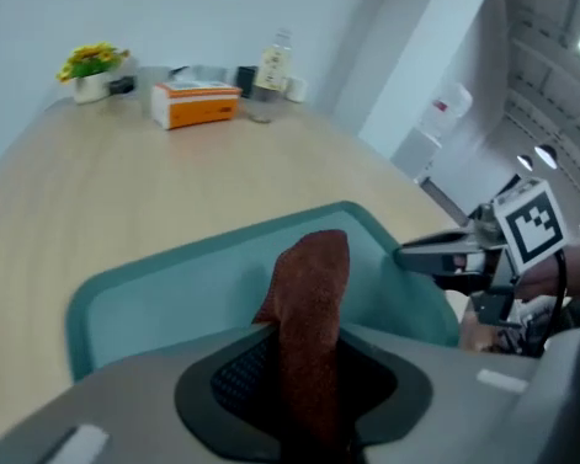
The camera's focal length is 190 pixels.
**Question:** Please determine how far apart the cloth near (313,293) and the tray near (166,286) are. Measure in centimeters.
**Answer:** Approximately 13 centimeters.

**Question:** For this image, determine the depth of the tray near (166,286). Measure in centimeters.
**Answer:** Approximately 14 centimeters.

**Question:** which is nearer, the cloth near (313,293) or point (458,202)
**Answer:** The cloth near (313,293).

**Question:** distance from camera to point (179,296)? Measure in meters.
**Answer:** Approximately 0.14 meters.

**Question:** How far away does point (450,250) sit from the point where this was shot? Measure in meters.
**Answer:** Approximately 0.16 meters.

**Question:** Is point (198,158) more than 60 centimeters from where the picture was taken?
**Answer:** No.

